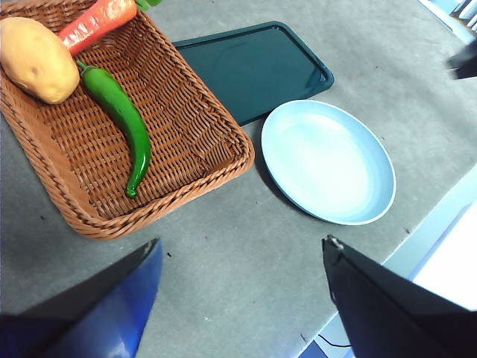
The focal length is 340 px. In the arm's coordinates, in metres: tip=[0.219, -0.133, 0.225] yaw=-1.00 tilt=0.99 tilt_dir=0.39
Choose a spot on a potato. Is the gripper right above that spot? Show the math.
Potato: at (33, 60)
Going straight down, the gripper lands at: (178, 343)
Offset right in the image ≈ -0.174 m
Offset up in the image ≈ 0.228 m
Image right, in the arm's axes = (cos(yaw), sin(yaw)) = (cos(-1.00), sin(-1.00)) = (0.540, -0.841)
Image up, in the arm's axes = (-sin(yaw), cos(yaw)) = (0.841, 0.540)
Move = offset right · image right + offset up · image up = -0.174 · (0.540, -0.841) + 0.228 · (0.841, 0.540) = (0.098, 0.269) m
Target = tip + move = (0.219, -0.133) + (0.098, 0.269) = (0.317, 0.136) m
Length of the move = √(0.098² + 0.269²) = 0.286 m
Lined up (within 0.02 m)? 0.286 ≥ 0.02, so no
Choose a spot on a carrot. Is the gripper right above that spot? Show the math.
Carrot: at (93, 22)
Going straight down, the gripper lands at: (178, 343)
Offset right in the image ≈ -0.141 m
Offset up in the image ≈ 0.315 m
Image right, in the arm's axes = (cos(yaw), sin(yaw)) = (cos(-1.00), sin(-1.00)) = (0.540, -0.841)
Image up, in the arm's axes = (-sin(yaw), cos(yaw)) = (0.841, 0.540)
Move = offset right · image right + offset up · image up = -0.141 · (0.540, -0.841) + 0.315 · (0.841, 0.540) = (0.189, 0.289) m
Target = tip + move = (0.219, -0.133) + (0.189, 0.289) = (0.408, 0.156) m
Length of the move = √(0.189² + 0.289²) = 0.345 m
Lined up (within 0.02 m)? 0.345 ≥ 0.02, so no
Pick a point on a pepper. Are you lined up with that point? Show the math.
Pepper: at (120, 112)
Going straight down, the gripper lands at: (178, 343)
Offset right in the image ≈ -0.092 m
Offset up in the image ≈ 0.215 m
Image right, in the arm's axes = (cos(yaw), sin(yaw)) = (cos(-1.00), sin(-1.00)) = (0.540, -0.841)
Image up, in the arm's axes = (-sin(yaw), cos(yaw)) = (0.841, 0.540)
Move = offset right · image right + offset up · image up = -0.092 · (0.540, -0.841) + 0.215 · (0.841, 0.540) = (0.131, 0.193) m
Target = tip + move = (0.219, -0.133) + (0.131, 0.193) = (0.350, 0.060) m
Length of the move = √(0.131² + 0.193²) = 0.233 m
Lined up (within 0.02 m)? 0.233 ≥ 0.02, so no
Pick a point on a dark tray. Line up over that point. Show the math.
Dark tray: at (257, 67)
Going straight down, the gripper lands at: (178, 343)
Offset right in the image ≈ 0.076 m
Offset up in the image ≈ 0.393 m
Image right, in the arm's axes = (cos(yaw), sin(yaw)) = (cos(-1.00), sin(-1.00)) = (0.540, -0.841)
Image up, in the arm's axes = (-sin(yaw), cos(yaw)) = (0.841, 0.540)
Move = offset right · image right + offset up · image up = 0.076 · (0.540, -0.841) + 0.393 · (0.841, 0.540) = (0.372, 0.148) m
Target = tip + move = (0.219, -0.133) + (0.372, 0.148) = (0.591, 0.015) m
Length of the move = √(0.372² + 0.148²) = 0.400 m
Lined up before moving (within 0.02 m)? 0.400 ≥ 0.02, so no
